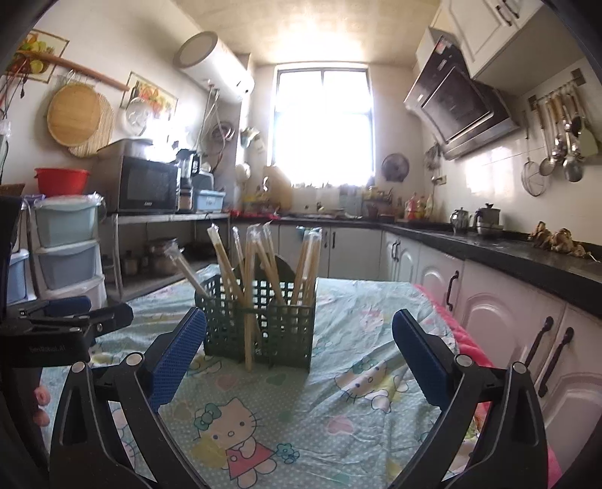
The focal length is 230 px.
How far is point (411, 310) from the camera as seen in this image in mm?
492

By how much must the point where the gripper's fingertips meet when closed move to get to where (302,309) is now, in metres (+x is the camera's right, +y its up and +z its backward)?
(0.003, -0.044, -0.161)

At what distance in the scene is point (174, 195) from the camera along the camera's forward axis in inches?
43.36

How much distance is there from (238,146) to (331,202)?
107.5 centimetres

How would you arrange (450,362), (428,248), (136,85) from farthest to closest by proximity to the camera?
1. (136,85)
2. (428,248)
3. (450,362)

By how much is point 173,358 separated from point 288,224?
5.696 ft

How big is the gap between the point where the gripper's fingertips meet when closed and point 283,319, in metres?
0.18

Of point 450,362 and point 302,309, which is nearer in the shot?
point 450,362

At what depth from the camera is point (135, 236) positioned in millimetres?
1223

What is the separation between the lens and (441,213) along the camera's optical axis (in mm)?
1671

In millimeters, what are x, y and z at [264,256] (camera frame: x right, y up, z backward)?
(-49, -13, -328)

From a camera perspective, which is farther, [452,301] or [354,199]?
[354,199]

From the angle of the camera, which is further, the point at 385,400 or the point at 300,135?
the point at 300,135

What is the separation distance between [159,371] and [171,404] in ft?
0.73

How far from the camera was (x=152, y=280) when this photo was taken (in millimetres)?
1047

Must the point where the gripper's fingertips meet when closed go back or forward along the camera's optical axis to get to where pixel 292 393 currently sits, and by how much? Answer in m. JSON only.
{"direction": "forward", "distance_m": 0.121}

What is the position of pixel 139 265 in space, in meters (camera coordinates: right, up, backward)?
(-0.930, -0.104, -1.114)

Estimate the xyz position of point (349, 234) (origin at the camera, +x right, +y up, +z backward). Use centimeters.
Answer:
(38.5, 9.6, -173.7)

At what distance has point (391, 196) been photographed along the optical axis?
6.810 feet

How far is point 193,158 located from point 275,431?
1525 mm

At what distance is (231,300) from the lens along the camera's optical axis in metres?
0.30

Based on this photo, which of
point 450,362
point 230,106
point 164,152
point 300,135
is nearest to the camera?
point 450,362

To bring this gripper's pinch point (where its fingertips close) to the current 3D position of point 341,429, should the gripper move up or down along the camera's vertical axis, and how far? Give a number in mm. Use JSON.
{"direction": "down", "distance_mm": 159}

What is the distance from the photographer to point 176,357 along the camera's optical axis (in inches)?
2.95

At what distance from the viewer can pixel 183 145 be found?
1616mm

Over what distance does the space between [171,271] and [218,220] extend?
75.7 centimetres

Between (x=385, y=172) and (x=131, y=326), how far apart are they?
2306 mm
